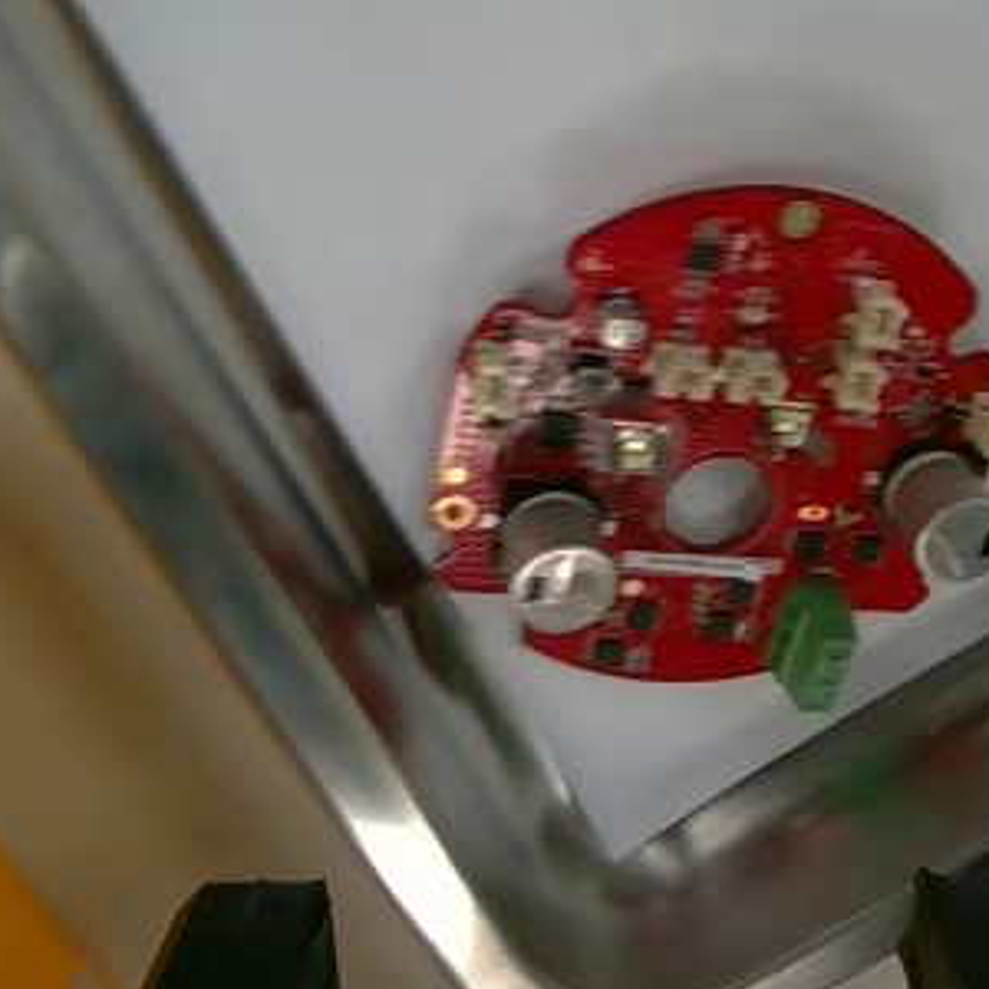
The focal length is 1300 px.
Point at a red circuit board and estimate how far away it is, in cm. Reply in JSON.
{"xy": [796, 278], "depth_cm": 19.2}
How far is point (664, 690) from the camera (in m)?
0.22
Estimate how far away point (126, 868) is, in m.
0.21
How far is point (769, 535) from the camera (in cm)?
21.3
